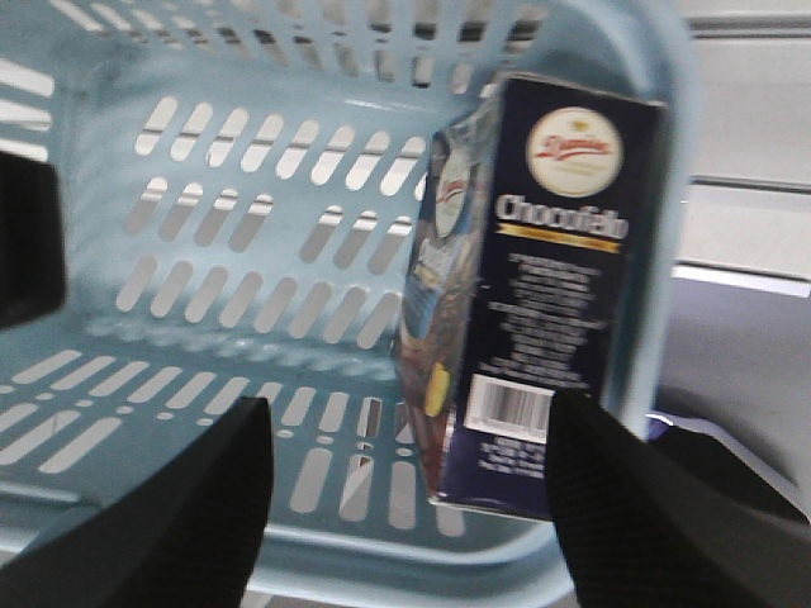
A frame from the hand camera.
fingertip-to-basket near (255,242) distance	21.3 cm
